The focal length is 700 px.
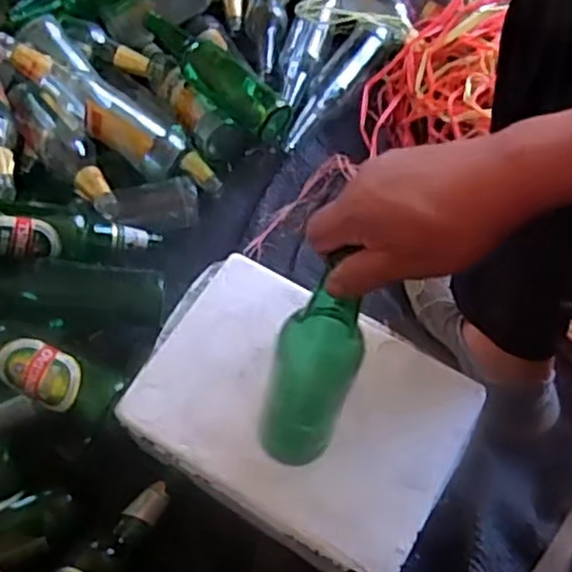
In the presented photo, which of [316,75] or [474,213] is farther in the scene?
[316,75]

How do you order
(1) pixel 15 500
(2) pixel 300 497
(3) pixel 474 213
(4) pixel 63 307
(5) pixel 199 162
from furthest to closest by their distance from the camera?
(5) pixel 199 162 → (4) pixel 63 307 → (1) pixel 15 500 → (2) pixel 300 497 → (3) pixel 474 213

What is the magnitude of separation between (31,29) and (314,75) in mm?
394

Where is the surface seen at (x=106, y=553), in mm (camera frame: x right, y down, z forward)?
(-185, 275, 710)

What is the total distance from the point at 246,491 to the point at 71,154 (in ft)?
1.646

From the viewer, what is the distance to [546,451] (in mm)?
771

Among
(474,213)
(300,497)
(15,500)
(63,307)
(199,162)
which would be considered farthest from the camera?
(199,162)

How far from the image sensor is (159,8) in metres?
1.036

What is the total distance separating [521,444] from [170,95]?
2.138 feet

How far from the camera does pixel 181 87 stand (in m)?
0.982

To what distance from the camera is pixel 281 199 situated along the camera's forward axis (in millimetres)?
971

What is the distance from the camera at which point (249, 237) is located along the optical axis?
0.953 metres

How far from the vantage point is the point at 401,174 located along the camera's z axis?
1.346 ft

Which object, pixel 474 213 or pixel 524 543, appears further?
pixel 524 543

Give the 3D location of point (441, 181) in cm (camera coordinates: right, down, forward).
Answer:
(8.7, -5.9, 39.3)

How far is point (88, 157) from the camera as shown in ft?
2.838

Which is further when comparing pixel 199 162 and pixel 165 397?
pixel 199 162

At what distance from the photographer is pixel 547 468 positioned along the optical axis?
768mm

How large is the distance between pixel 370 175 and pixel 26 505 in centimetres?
53.1

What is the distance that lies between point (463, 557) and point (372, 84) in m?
0.650

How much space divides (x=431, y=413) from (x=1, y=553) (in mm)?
458

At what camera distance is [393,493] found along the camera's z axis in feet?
2.181

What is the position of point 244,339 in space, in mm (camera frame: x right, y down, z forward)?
(-44, 57, 736)
